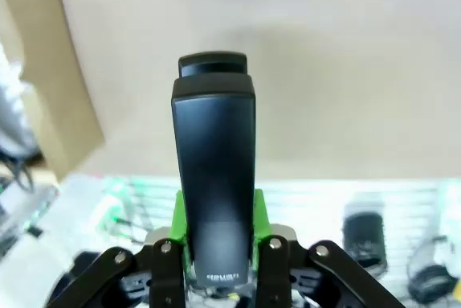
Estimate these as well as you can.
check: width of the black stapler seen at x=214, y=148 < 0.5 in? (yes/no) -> No.
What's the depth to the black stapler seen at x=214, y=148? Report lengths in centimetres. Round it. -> 10
